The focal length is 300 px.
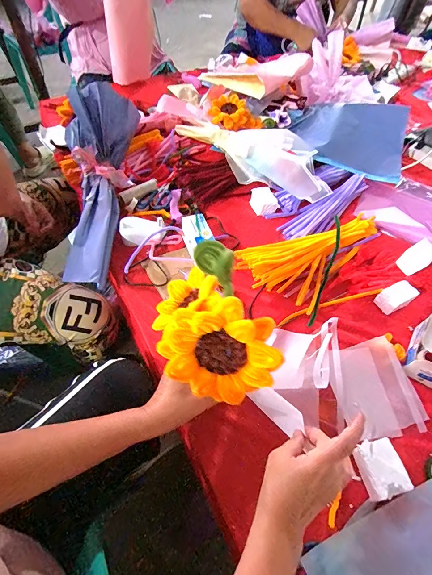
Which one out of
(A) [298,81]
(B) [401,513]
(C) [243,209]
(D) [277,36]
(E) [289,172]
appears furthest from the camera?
(D) [277,36]

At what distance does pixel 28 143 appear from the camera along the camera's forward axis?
69.59 inches

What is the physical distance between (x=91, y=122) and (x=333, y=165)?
63.5 cm

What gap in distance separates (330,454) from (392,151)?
0.836 m

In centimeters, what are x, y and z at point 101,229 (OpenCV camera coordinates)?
(-25.7, -13.1, 67.0)

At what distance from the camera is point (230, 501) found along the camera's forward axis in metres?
0.411

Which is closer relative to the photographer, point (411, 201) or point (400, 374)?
point (400, 374)

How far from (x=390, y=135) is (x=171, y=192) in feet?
2.097

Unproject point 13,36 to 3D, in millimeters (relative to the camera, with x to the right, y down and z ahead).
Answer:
(-1183, -1470, 1740)

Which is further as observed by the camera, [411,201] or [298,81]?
[298,81]

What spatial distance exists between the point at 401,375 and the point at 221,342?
1.328 feet

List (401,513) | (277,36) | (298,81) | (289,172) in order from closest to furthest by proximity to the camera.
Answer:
(401,513) → (289,172) → (298,81) → (277,36)

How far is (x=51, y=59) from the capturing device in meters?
1.828

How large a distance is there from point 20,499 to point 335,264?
0.639 meters

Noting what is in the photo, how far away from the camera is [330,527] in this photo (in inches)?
15.61

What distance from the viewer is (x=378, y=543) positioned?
0.384m

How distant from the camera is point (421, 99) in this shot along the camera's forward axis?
1154mm

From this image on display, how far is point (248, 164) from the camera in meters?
0.745

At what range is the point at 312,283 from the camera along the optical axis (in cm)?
61.8

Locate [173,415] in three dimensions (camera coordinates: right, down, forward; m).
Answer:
(-0.057, 0.175, 0.404)

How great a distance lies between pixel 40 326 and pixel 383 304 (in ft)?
2.237

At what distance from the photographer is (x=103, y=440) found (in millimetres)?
371

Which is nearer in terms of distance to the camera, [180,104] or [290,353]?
[290,353]
